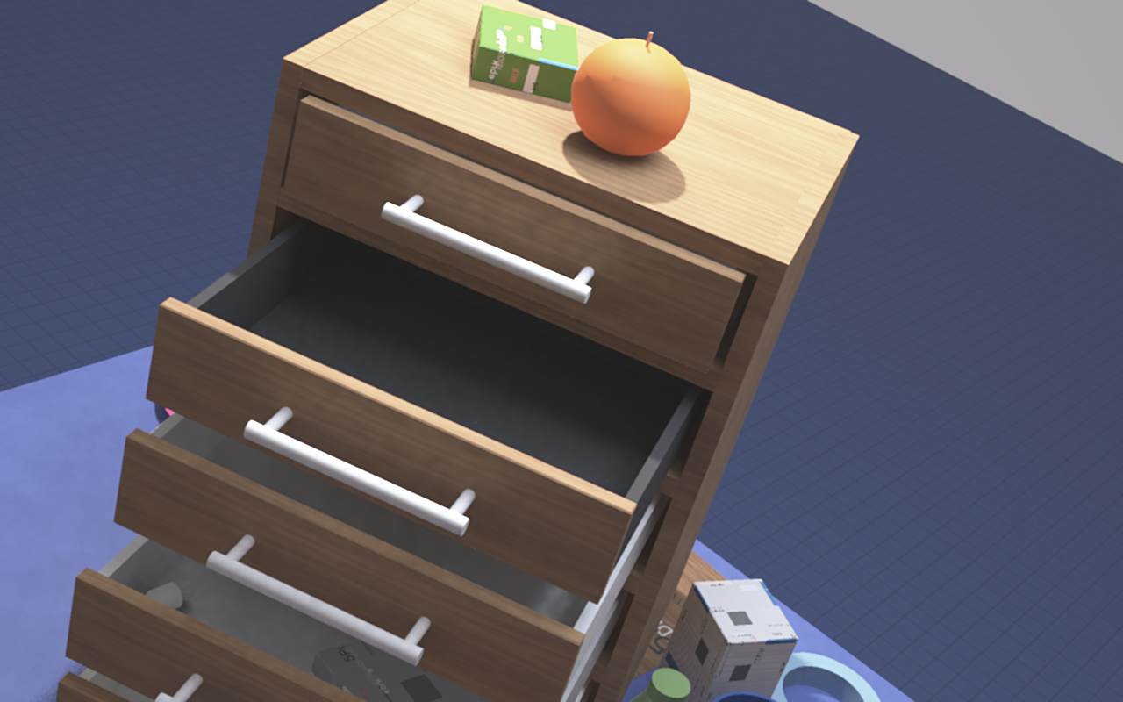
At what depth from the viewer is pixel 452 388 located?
108.5cm

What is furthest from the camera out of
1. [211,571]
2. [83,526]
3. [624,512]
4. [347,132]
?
[83,526]

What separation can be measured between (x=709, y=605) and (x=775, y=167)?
362 mm

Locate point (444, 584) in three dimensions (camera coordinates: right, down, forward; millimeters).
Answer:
(-72, 143, 945)

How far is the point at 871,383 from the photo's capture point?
368.3cm

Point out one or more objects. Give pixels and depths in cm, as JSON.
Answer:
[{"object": "plug", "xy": [173, 593], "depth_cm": 108.1}]

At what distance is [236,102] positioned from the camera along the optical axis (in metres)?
4.034

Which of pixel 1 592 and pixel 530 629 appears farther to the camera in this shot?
pixel 1 592

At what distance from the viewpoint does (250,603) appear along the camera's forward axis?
1.118 meters

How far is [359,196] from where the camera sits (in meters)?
1.044

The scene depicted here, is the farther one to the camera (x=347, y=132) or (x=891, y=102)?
(x=891, y=102)

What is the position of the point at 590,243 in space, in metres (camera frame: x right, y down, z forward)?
(0.018, -0.070, 1.000)

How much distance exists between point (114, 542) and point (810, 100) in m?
4.211

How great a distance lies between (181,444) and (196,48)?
340.4cm

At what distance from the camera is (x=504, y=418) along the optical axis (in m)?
1.072

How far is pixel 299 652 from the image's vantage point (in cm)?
109.1

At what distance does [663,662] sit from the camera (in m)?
1.296

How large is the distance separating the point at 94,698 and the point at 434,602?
0.260 metres
